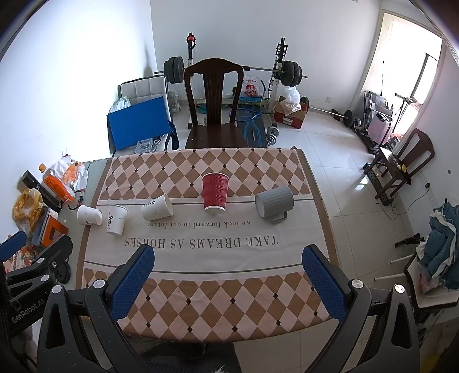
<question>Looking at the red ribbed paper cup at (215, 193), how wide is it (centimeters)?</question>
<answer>7.7</answer>
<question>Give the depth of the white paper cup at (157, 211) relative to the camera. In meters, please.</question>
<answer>0.499</answer>
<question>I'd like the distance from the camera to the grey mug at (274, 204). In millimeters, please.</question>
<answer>507</answer>
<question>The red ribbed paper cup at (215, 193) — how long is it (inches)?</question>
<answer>5.1</answer>
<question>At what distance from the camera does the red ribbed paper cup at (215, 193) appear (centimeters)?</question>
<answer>52.4</answer>
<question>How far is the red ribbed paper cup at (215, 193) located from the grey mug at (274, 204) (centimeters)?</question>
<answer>17.7</answer>
